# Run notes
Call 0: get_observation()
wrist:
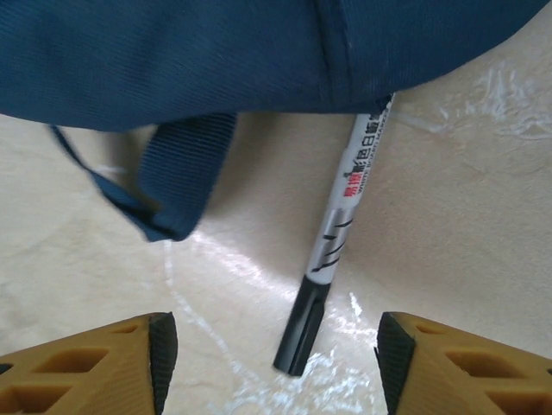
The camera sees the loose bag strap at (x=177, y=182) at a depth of 11cm.
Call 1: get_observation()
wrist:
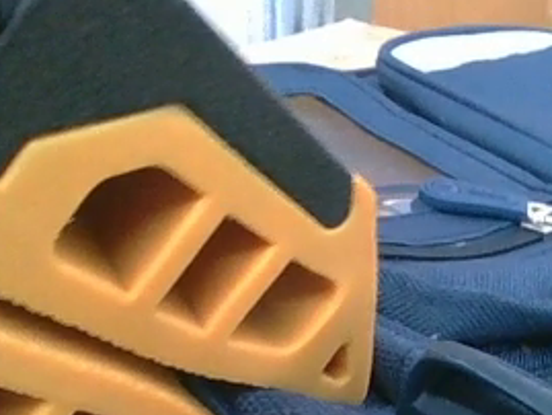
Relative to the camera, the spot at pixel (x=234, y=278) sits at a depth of 8cm.
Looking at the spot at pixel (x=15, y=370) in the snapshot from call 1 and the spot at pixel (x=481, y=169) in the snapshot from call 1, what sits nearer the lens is the spot at pixel (x=15, y=370) in the snapshot from call 1.
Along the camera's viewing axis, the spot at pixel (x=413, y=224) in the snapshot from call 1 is 23cm out.
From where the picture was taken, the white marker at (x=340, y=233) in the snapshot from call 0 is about 12cm away.
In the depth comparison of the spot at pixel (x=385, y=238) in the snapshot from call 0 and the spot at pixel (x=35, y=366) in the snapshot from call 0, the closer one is the spot at pixel (x=35, y=366) in the snapshot from call 0.
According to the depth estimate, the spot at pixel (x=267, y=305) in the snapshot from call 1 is 9cm from the camera.
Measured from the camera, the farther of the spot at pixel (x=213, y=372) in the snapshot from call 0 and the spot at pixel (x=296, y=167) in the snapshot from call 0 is the spot at pixel (x=213, y=372) in the snapshot from call 0.
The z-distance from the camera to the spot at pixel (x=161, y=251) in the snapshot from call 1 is 7cm.
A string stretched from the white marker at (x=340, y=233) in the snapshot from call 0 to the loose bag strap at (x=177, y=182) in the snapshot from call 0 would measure 6cm.
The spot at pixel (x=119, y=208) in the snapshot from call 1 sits 7cm from the camera.
